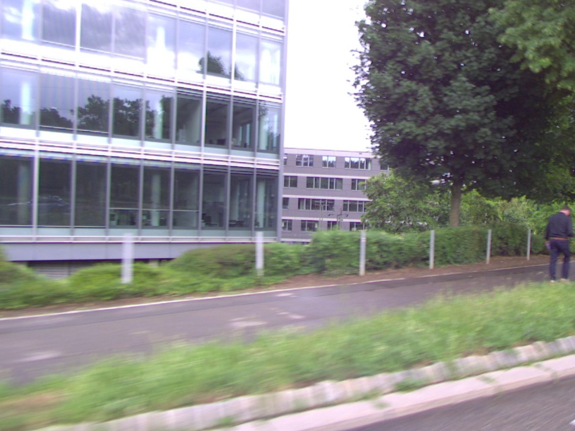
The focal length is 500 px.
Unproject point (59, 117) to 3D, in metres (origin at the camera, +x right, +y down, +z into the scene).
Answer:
(-12.07, -5.05, 27.65)

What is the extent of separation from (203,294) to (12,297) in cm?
271

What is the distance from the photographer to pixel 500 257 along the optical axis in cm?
1550

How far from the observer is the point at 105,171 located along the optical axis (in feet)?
76.9

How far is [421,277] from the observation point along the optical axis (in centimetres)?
1114

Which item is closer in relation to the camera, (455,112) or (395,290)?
(395,290)

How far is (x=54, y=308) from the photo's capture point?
286 inches

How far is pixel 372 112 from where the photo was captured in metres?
15.4

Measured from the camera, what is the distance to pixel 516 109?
1438 cm

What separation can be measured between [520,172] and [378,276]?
8.05m

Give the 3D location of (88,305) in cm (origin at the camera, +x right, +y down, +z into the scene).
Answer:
(-287, 126, 748)

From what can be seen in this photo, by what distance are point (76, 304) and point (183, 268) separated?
292cm

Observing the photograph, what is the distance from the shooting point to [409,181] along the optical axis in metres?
15.7

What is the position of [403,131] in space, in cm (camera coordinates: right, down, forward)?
(338, -232, 1414)

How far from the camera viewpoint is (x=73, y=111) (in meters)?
22.7

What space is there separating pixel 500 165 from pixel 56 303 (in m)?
12.1

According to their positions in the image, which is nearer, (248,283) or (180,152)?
(248,283)

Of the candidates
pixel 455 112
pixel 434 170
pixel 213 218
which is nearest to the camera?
pixel 455 112

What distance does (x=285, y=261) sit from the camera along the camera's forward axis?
33.2ft

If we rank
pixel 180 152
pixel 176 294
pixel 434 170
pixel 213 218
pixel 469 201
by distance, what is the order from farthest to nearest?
pixel 469 201 → pixel 213 218 → pixel 180 152 → pixel 434 170 → pixel 176 294

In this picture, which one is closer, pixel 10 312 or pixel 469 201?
pixel 10 312

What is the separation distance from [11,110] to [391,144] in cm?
2081

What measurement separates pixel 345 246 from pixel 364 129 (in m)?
6.78
